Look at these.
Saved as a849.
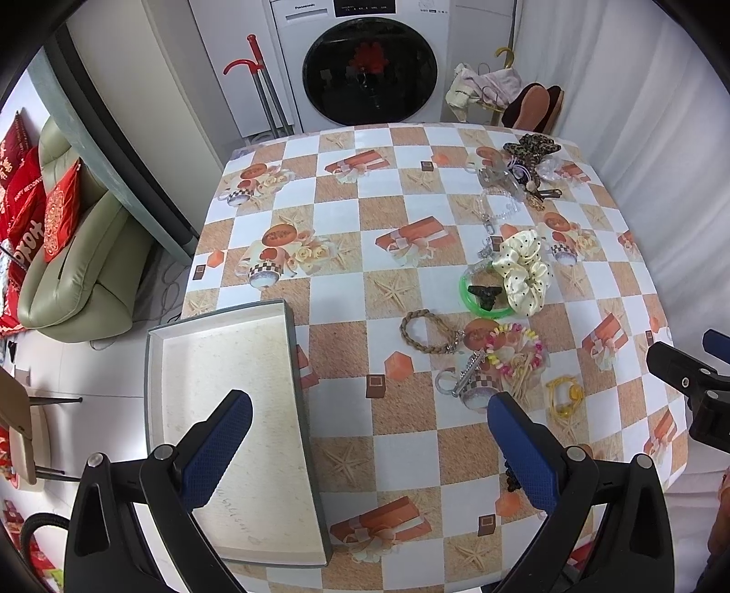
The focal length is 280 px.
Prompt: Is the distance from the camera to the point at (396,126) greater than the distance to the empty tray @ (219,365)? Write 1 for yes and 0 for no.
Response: 1

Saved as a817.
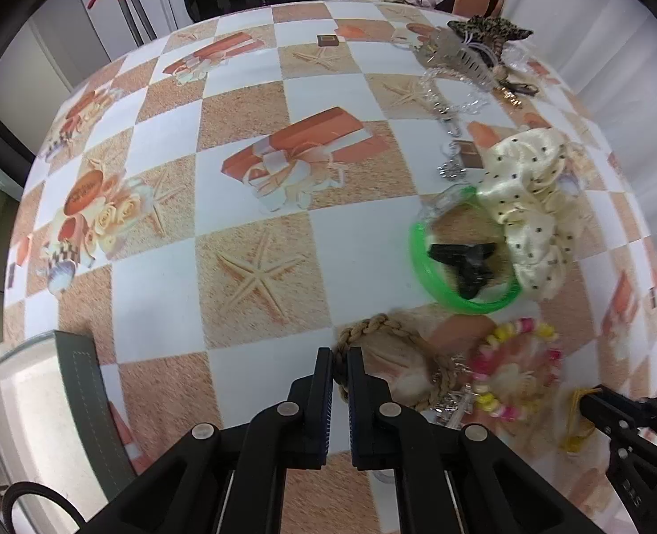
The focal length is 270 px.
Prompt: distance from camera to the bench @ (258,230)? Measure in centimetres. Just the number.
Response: 17.6

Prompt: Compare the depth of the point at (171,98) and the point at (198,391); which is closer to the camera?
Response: point at (198,391)

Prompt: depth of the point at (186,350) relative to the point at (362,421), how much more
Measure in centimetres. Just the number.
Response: 8.3

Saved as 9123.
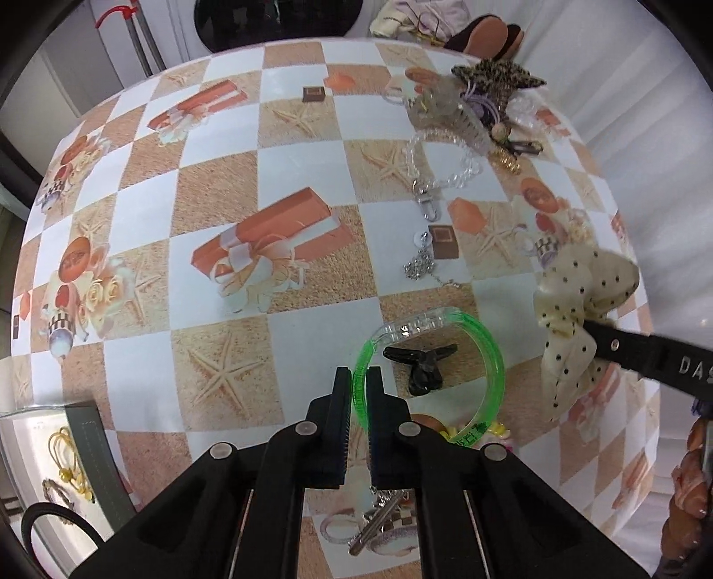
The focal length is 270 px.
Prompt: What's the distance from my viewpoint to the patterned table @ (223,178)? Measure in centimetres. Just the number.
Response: 16.8

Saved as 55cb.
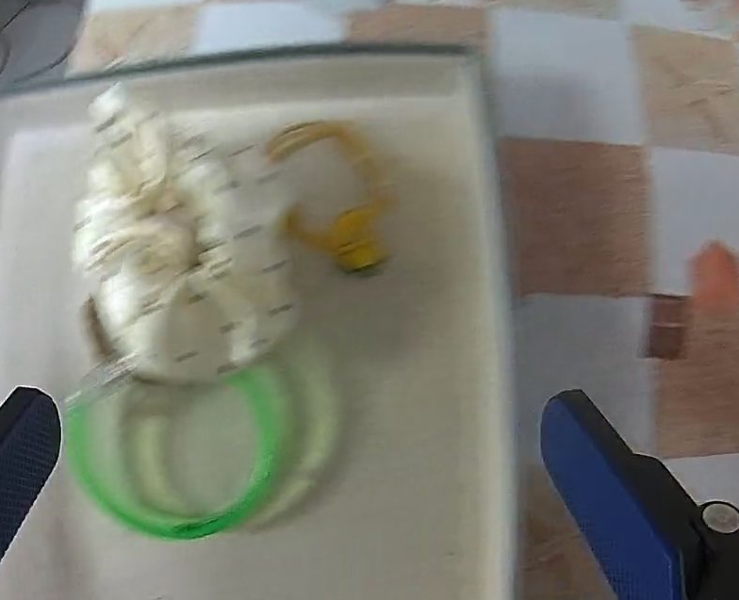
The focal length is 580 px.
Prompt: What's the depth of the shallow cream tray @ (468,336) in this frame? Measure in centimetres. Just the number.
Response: 20.9

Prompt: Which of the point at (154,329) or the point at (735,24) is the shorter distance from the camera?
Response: point at (154,329)

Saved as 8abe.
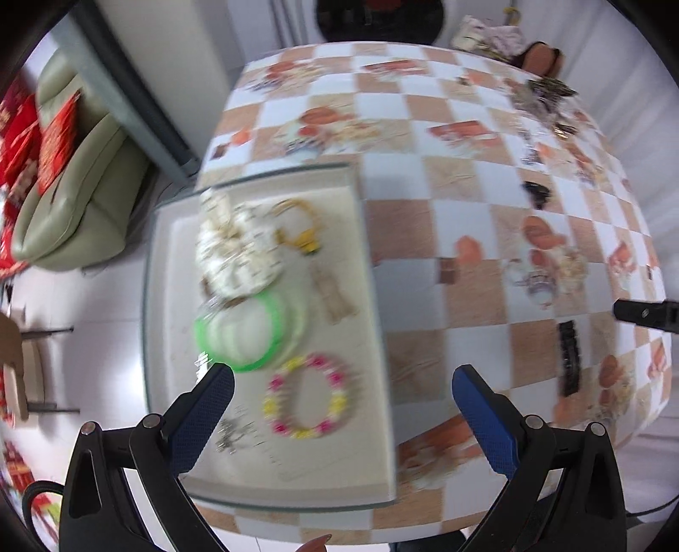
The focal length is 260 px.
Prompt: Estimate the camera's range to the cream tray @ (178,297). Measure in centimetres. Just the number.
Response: 22.6

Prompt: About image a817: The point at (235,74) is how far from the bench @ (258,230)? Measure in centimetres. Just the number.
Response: 19.4

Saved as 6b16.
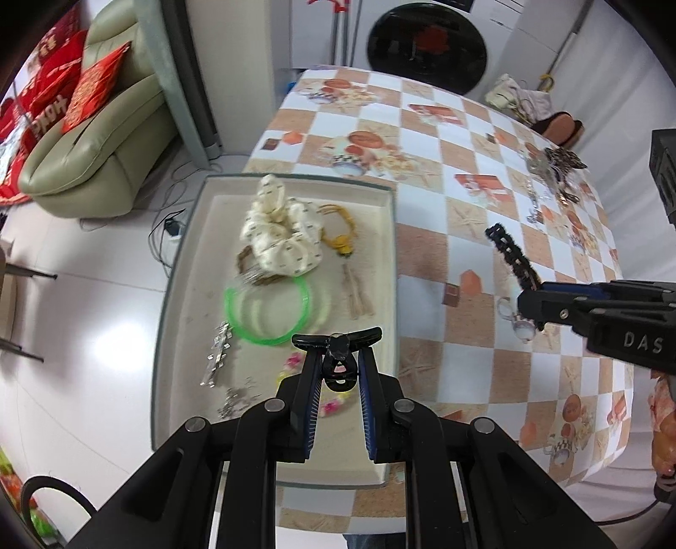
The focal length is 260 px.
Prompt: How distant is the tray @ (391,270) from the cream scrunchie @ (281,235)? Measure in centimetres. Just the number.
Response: 10.5

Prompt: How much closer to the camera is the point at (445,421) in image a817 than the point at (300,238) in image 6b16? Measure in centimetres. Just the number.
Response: 8.1

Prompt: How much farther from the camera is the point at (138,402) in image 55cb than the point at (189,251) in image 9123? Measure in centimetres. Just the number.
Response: 4.9

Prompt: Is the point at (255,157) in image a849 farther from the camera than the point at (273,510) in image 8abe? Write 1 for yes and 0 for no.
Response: 1

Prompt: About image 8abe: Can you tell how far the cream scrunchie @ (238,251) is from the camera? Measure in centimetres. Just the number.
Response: 19.0

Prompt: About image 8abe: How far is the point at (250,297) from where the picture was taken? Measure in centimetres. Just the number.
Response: 22.0

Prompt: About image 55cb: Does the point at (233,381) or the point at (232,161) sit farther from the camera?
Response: point at (233,381)

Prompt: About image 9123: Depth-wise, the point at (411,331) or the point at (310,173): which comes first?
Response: point at (411,331)

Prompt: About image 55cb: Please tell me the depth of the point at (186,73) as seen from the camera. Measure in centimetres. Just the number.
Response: 20.0

